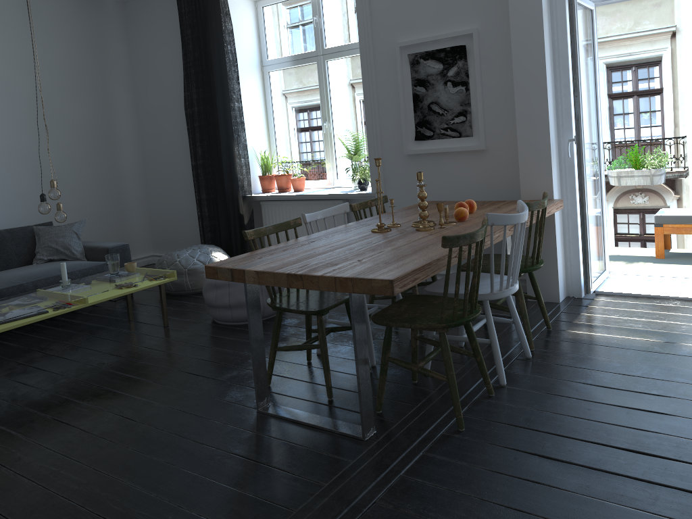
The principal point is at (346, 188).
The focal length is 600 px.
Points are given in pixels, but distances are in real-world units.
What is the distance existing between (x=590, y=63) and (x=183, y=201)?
1090cm

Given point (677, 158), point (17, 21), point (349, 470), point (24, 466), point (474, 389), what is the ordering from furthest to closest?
1. point (677, 158)
2. point (17, 21)
3. point (474, 389)
4. point (24, 466)
5. point (349, 470)

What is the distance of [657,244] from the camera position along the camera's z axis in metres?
5.04

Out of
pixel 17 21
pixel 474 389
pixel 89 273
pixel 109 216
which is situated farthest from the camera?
pixel 109 216

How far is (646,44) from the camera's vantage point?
36.4 ft

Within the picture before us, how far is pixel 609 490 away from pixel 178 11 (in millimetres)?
5484

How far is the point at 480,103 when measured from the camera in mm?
4380

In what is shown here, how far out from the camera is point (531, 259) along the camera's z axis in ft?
11.5

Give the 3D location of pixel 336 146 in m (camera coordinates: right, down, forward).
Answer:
(-0.10, -0.41, 5.83)

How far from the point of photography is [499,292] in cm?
287

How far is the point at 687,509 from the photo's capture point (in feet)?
6.10

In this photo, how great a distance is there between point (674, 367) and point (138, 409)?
2.62 meters

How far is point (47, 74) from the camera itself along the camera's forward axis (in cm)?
596

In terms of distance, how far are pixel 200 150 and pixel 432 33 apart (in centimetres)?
270

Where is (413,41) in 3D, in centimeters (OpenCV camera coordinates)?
(53, -114, 463)

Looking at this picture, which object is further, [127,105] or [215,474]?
[127,105]

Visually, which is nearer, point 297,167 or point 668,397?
point 668,397

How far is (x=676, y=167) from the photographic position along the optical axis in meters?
11.1

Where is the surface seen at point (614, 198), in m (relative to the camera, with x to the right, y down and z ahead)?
(5.30, 0.19, 11.73)

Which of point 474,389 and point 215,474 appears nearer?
point 215,474

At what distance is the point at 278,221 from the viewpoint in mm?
5759

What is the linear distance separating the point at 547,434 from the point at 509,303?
33.4 inches

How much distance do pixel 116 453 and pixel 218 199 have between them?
3.58 metres
